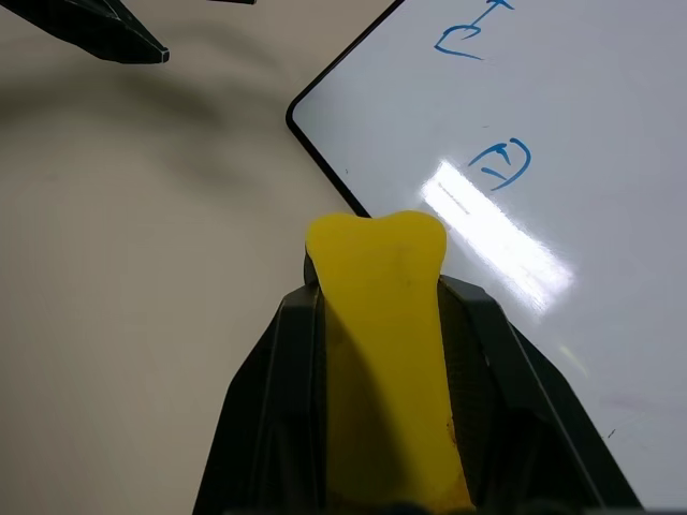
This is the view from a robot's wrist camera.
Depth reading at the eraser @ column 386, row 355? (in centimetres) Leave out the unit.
8.4

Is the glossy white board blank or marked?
Marked with blue lines

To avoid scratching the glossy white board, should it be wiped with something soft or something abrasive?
Soft

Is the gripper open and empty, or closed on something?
Closed on a yellow object

